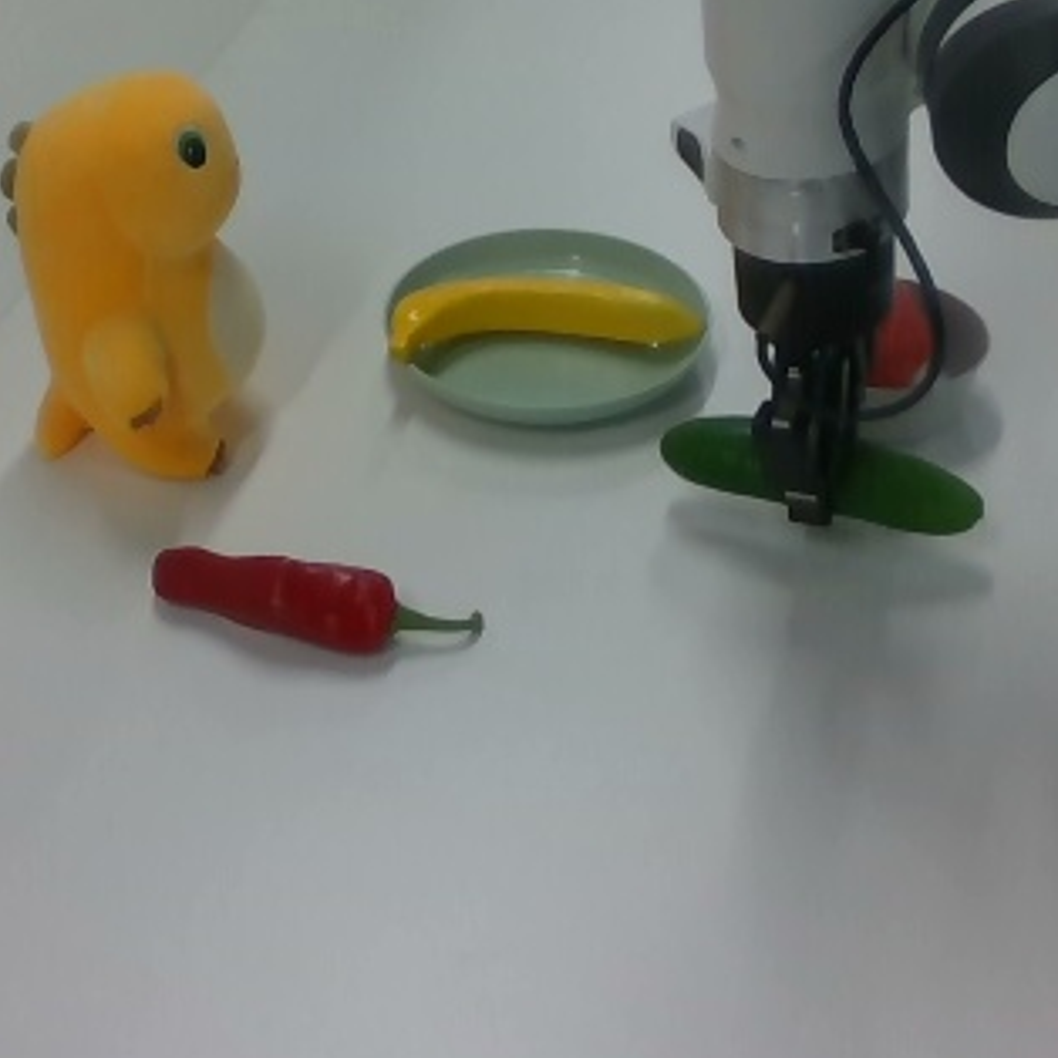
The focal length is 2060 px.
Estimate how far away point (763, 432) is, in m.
0.99
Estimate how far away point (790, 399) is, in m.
0.99
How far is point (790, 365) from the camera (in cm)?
99.4
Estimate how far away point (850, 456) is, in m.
1.10
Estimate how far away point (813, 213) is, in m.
0.93
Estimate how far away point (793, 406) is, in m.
0.99
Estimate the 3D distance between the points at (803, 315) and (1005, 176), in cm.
16.7
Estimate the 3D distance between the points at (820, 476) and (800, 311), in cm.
9.8
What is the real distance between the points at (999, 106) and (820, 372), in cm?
21.6
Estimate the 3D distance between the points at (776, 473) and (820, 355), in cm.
6.7
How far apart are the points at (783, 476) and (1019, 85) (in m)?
0.28
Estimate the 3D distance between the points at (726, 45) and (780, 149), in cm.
5.4
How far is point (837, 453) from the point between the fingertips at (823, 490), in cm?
2.5
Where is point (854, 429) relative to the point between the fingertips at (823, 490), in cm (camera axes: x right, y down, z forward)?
1.5, -3.2, -0.4
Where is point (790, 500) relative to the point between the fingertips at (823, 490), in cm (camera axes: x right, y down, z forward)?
-2.7, 0.4, -3.5
